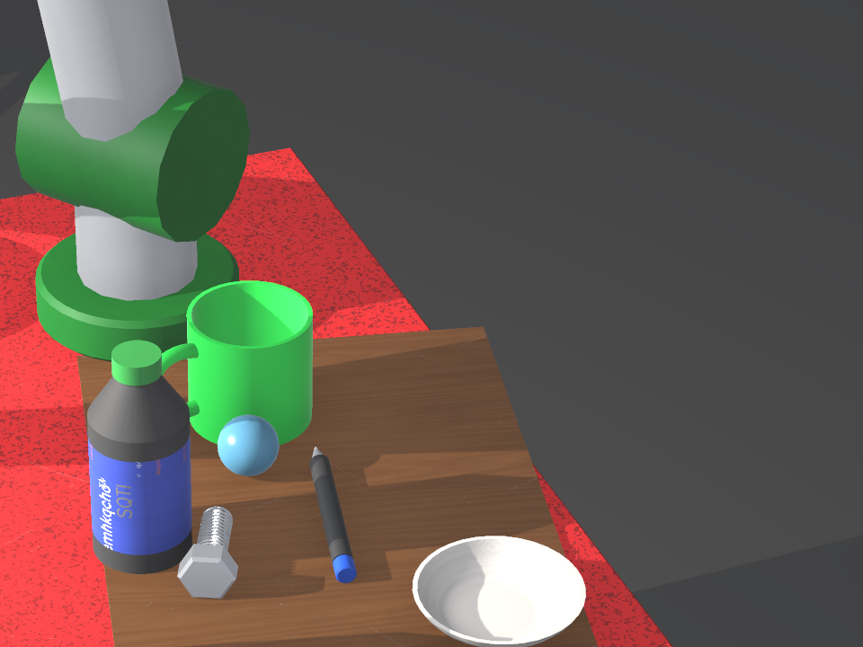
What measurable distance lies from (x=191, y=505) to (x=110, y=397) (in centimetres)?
9.8

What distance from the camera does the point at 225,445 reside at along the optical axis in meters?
1.757

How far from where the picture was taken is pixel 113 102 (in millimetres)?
1787

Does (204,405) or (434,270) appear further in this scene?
(434,270)

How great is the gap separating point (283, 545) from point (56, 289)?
294 mm

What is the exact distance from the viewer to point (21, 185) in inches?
140.41

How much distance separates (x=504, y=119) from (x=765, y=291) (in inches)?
20.99

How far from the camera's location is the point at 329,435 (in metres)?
1.818

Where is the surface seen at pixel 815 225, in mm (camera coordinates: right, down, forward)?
(499, -128, 3545)

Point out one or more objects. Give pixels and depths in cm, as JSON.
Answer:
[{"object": "ball", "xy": [248, 445], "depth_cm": 175.1}, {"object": "marker", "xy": [332, 518], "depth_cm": 172.0}]

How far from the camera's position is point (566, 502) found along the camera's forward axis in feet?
9.910

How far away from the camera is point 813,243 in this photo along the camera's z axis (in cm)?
350.6

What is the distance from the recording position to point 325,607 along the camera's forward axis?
1.666m

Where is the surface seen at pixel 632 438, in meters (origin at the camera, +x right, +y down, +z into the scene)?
(0.230, 0.131, 3.129)

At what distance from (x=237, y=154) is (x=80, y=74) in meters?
0.145

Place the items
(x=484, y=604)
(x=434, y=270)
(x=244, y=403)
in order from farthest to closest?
(x=434, y=270)
(x=244, y=403)
(x=484, y=604)

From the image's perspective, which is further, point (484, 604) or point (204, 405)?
point (204, 405)

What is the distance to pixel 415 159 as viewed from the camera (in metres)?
3.657
